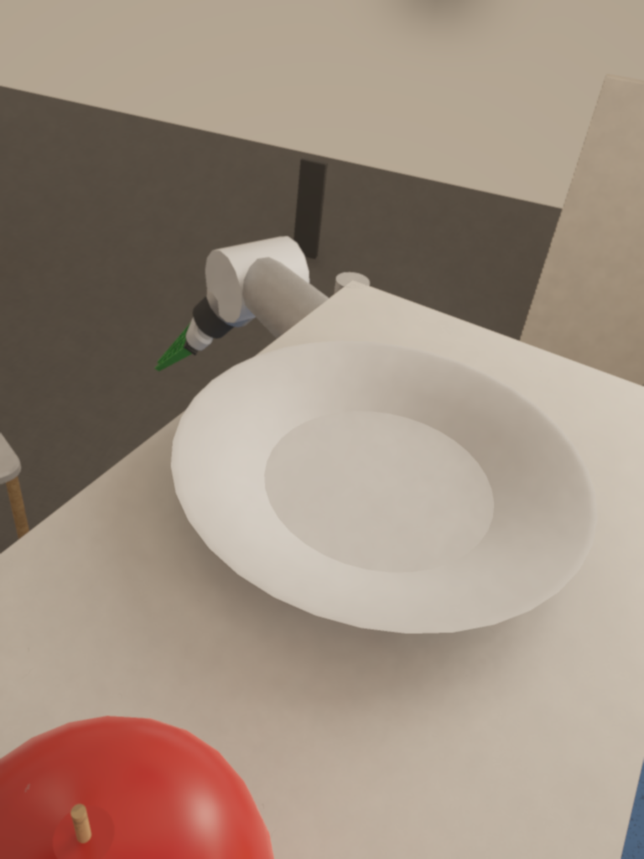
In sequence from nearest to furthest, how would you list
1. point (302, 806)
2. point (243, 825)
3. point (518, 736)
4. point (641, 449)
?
point (243, 825)
point (302, 806)
point (518, 736)
point (641, 449)

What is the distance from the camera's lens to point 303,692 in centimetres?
24.1

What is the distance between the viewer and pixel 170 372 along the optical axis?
9.227 feet

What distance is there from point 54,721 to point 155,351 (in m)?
2.781

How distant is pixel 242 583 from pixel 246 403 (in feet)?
0.306

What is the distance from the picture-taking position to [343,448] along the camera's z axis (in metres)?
0.332

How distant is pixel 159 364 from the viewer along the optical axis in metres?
1.220

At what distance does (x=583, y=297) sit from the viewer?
2688 millimetres

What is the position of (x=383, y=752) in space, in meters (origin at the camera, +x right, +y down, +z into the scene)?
(0.019, 0.100, 0.228)

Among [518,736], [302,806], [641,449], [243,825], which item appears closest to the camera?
[243,825]

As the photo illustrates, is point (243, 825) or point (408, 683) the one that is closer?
point (243, 825)

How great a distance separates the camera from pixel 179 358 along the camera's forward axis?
118.1cm

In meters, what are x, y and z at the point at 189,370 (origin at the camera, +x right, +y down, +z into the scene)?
(-0.513, -0.228, 2.838)

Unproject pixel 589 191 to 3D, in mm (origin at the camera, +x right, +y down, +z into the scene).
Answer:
(900, -799, 2470)

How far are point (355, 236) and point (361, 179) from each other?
2.791 feet

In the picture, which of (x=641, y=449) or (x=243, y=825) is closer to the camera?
(x=243, y=825)

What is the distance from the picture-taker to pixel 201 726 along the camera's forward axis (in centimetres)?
22.8

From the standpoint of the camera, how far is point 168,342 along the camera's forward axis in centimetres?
297.0

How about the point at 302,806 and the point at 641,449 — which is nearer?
the point at 302,806

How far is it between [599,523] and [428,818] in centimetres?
15.5

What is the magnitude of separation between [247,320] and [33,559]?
0.863 meters

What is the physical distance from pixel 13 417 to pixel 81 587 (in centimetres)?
245.6

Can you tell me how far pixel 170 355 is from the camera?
121.0 centimetres
